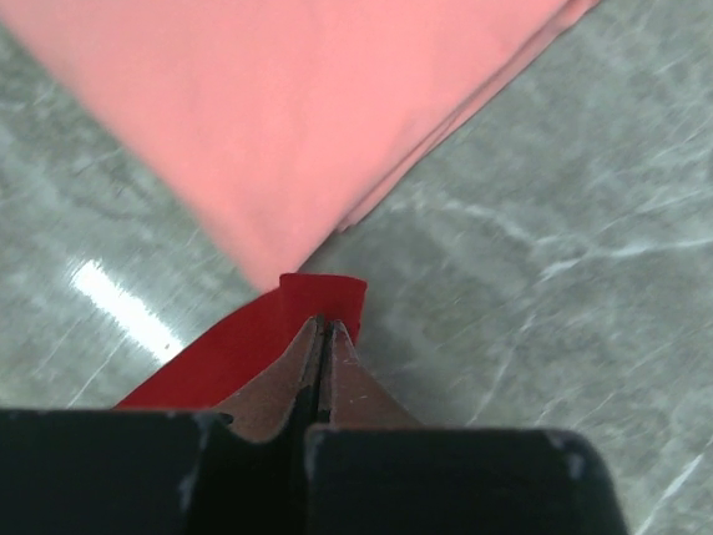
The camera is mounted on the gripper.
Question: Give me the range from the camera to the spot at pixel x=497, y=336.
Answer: 25.6 centimetres

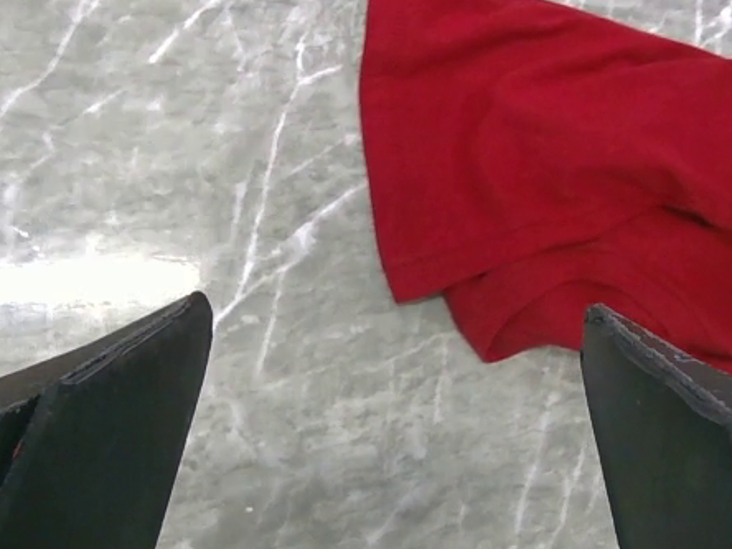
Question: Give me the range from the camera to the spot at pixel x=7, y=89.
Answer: 34.8 centimetres

